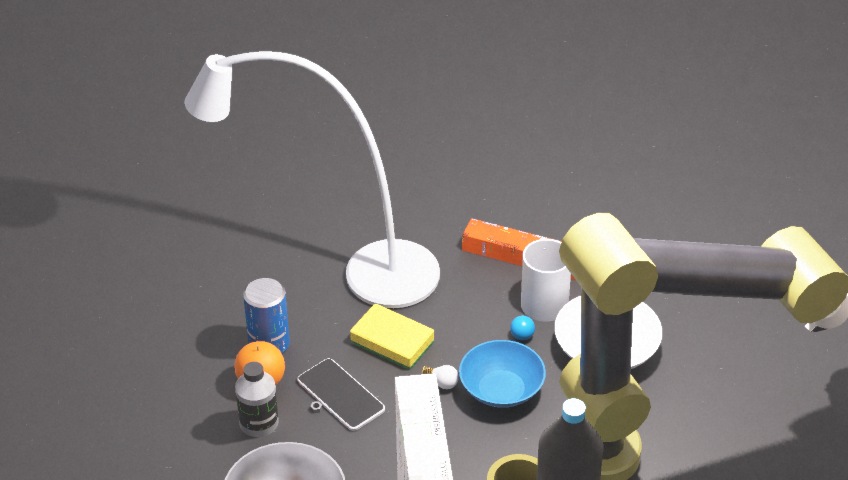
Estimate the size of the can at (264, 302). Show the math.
Real span ~ 10.2 cm
Edge pixels: (263, 278), (268, 342)
Apparent span = sqrt((268 - 263)**2 + (342 - 278)**2) = 64 px
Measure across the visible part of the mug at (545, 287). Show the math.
Real span ~ 13.4 cm
Edge pixels: (544, 321), (547, 239)
Apparent span = sqrt((547 - 544)**2 + (321 - 239)**2) = 82 px
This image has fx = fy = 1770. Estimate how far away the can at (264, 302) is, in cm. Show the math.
Distance from the camera = focal length * real span / apparent span = 1770 * 10.2 / 64 = 282.1 cm
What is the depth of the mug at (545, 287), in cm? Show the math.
Distance from the camera = focal length * real span / apparent span = 1770 * 13.4 / 82 = 289.2 cm
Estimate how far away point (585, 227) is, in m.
2.385
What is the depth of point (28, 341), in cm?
286.4
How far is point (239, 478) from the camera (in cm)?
261.2
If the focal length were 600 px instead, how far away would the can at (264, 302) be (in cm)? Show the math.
Distance from the camera = focal length * real span / apparent span = 600 * 10.2 / 64 = 95.6 cm
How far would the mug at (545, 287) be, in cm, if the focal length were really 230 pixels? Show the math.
Distance from the camera = focal length * real span / apparent span = 230 * 13.4 / 82 = 37.6 cm
